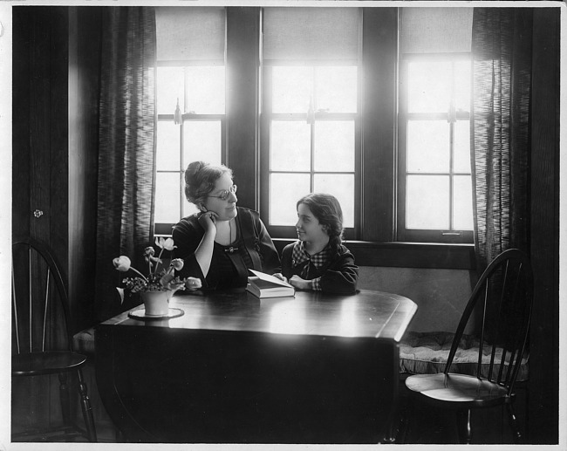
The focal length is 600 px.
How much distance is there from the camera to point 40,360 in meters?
2.78

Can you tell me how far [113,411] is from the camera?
2092 millimetres

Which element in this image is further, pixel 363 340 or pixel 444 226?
pixel 444 226

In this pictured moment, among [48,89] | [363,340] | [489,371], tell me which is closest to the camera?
[363,340]

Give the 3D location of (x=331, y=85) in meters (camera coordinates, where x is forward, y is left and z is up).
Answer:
(3.44, -0.28, 0.81)

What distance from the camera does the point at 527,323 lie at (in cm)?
236

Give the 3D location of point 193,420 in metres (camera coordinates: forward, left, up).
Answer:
(2.05, 0.31, -0.67)

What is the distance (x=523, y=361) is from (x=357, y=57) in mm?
1841

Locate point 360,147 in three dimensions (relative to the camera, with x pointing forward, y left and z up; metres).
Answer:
(3.40, -0.44, 0.44)

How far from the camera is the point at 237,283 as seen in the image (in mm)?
2982

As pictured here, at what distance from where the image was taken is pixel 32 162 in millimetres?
3219

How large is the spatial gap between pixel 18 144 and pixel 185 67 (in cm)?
104

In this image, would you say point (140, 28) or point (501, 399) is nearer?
point (501, 399)

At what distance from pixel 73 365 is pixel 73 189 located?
3.29 feet

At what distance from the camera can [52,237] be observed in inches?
127

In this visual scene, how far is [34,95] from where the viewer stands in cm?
320

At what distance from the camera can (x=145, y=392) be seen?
2074 millimetres

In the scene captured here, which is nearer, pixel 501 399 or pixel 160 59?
pixel 501 399

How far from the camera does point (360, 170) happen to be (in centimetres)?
341

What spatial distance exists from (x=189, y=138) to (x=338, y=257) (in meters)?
1.28

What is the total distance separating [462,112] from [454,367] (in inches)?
54.7

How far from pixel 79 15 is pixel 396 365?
2.57 meters

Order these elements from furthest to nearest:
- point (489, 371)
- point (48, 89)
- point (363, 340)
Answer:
1. point (48, 89)
2. point (489, 371)
3. point (363, 340)
